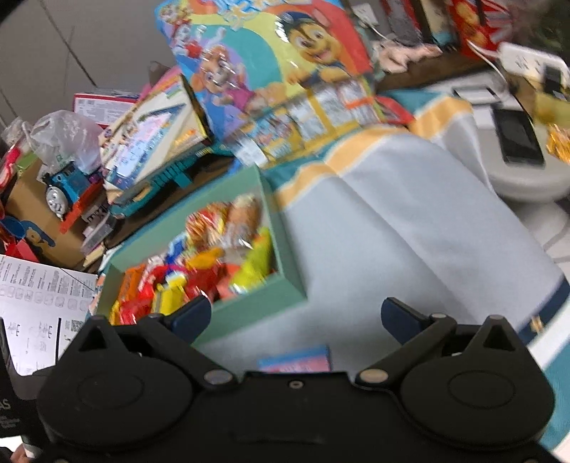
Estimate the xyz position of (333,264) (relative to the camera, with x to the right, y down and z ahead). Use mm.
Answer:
(42, 32, 288)

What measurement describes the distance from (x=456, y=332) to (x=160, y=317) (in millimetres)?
108

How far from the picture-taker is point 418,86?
1.575 feet

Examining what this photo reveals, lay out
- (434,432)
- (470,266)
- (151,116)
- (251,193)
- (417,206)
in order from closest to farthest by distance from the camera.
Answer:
(434,432) → (470,266) → (417,206) → (251,193) → (151,116)

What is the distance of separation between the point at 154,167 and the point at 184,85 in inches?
8.67

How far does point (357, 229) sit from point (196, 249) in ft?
0.809

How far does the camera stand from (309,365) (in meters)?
0.216

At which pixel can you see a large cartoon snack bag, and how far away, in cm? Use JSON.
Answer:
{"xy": [271, 78], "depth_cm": 39.1}

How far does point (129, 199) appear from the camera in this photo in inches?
22.84

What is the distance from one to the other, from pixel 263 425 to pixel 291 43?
0.476 metres

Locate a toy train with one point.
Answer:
[68, 189]

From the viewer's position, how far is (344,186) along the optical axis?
356 millimetres

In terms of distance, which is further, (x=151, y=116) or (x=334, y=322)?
(x=151, y=116)

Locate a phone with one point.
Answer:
(516,135)

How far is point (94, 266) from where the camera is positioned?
0.698m

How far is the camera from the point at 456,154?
35.9 cm

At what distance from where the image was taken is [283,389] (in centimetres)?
5.2

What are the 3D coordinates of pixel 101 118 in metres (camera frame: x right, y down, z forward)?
(-0.654, -0.391, 0.651)

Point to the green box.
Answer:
[281, 246]

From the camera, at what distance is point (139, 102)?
0.551 metres
